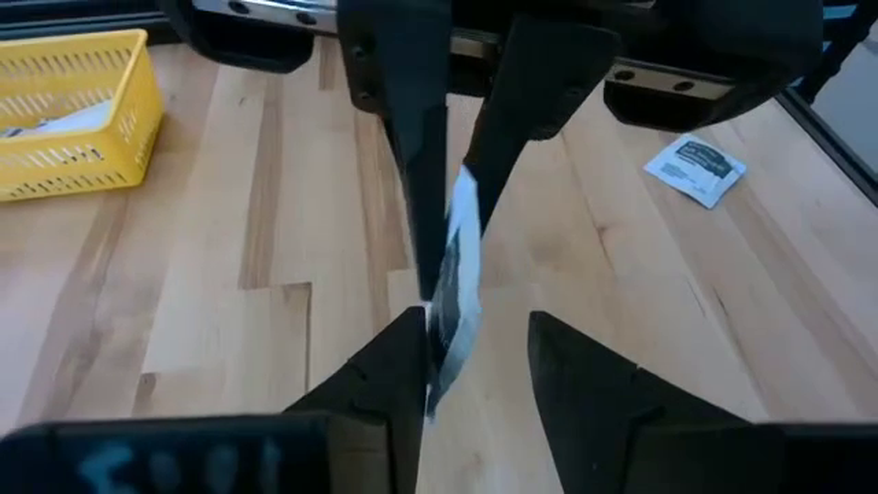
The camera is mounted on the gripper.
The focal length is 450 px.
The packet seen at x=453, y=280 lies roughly 1.5 cm from the fingertips.
